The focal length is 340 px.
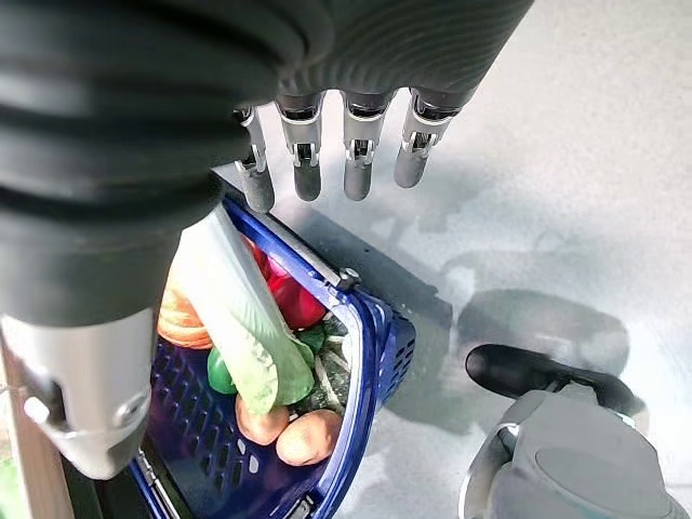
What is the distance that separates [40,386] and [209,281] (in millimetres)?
309

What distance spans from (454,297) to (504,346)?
111mm

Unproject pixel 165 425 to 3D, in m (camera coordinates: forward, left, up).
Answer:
(0.441, 0.208, -0.192)

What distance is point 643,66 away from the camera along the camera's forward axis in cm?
52.9

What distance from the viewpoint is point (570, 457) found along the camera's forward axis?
0.23 m

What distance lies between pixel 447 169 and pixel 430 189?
0.05 metres

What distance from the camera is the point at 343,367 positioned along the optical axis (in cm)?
50.9

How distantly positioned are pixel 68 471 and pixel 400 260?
0.57 m

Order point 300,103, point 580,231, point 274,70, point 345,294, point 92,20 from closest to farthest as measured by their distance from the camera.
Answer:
point 92,20
point 274,70
point 300,103
point 345,294
point 580,231

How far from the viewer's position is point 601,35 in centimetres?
56.0

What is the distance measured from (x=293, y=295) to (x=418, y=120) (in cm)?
36.8

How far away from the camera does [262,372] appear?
42.2 centimetres

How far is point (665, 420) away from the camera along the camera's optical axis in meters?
0.47

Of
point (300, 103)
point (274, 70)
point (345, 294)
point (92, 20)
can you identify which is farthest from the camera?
point (345, 294)

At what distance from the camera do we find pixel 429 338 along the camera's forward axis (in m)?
0.63

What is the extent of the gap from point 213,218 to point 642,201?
0.61 meters

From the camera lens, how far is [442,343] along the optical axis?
618 millimetres

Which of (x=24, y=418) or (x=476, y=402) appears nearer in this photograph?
(x=24, y=418)

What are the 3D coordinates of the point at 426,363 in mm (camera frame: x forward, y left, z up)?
(628, -178, -162)

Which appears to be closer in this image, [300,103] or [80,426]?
[80,426]

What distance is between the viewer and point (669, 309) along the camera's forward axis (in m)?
0.49

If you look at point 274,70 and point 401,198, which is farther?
point 401,198

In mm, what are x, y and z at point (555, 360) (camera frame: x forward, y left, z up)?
(543, -356, -135)
